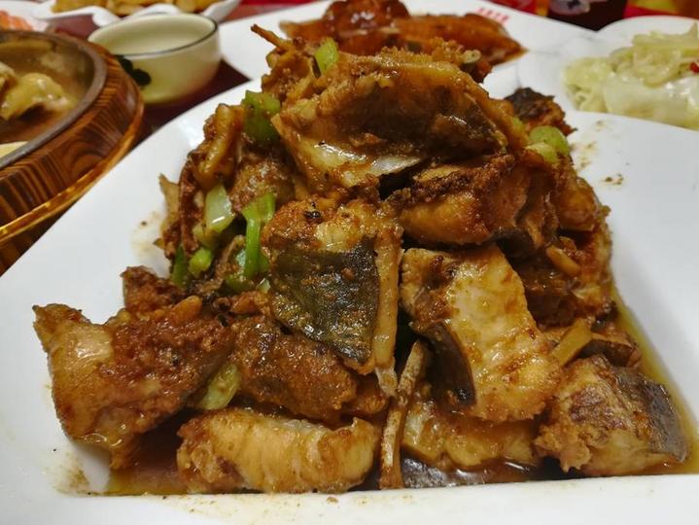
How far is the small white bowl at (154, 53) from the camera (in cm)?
49.9
